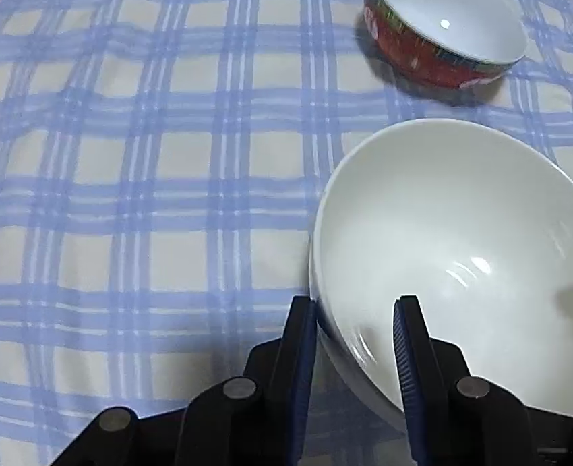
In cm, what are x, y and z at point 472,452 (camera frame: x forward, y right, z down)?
(6.4, 3.2, 4.2)

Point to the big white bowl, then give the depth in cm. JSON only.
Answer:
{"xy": [464, 249], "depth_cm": 17.4}

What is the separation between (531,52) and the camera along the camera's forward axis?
0.27m

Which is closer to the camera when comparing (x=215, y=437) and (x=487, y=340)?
(x=215, y=437)

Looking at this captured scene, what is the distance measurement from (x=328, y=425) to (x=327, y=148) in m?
0.14

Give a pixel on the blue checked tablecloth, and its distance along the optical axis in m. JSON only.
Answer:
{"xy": [127, 141], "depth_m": 0.215}

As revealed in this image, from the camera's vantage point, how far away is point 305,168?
8.49 inches

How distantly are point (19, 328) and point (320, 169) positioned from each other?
18.0cm

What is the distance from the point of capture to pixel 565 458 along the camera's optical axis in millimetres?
58

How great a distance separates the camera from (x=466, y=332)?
0.539 ft

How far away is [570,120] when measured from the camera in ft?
0.78

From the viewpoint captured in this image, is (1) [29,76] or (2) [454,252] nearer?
(2) [454,252]

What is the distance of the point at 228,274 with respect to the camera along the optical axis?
19.4cm

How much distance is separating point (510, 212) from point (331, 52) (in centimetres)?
14.9

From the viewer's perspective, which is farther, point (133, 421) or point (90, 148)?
point (90, 148)

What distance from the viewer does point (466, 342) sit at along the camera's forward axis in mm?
162

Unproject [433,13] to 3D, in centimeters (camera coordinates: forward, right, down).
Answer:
(24.6, 9.8, -15.2)

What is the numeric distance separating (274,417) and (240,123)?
177 mm

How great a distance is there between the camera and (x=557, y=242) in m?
0.16
